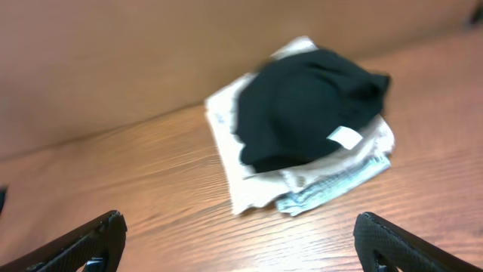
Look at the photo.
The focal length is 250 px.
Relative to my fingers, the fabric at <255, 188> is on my right.
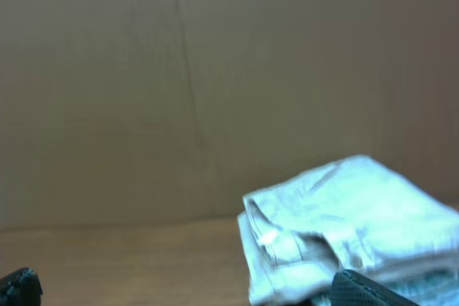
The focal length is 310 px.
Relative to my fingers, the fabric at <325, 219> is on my right.
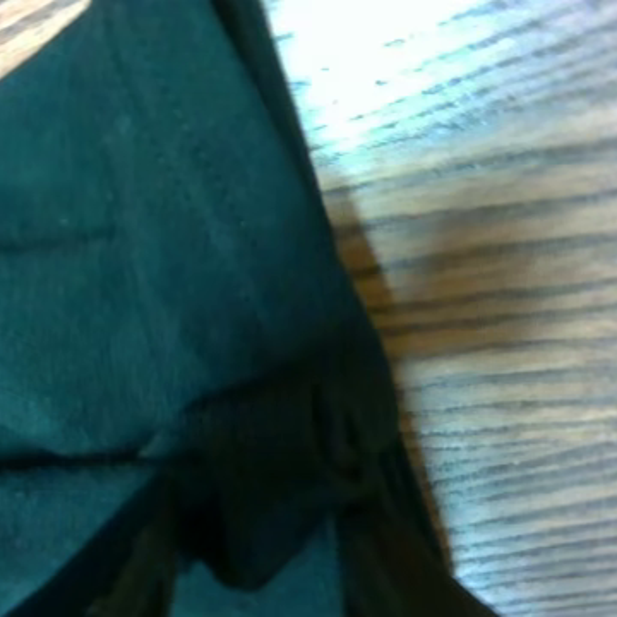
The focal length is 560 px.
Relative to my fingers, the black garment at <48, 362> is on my left.
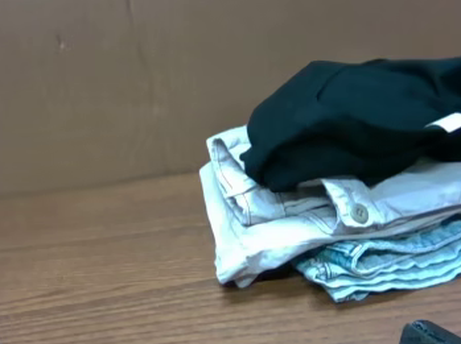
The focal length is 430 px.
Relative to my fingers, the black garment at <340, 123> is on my right.
